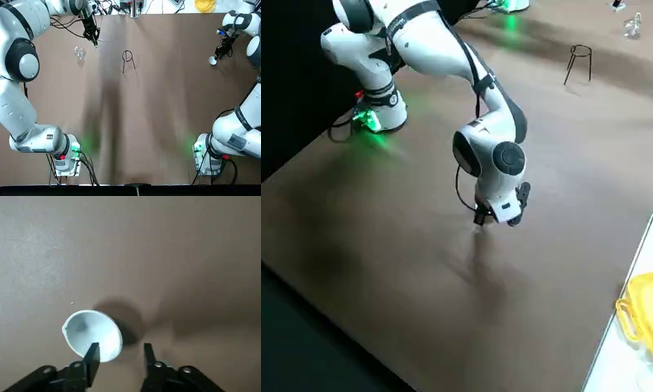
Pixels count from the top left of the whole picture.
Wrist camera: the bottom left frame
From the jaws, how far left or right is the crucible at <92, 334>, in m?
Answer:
For the crucible at <92, 334>: 0.036 m to the left.
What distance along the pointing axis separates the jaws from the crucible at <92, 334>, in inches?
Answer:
1.2 in along the approach axis.
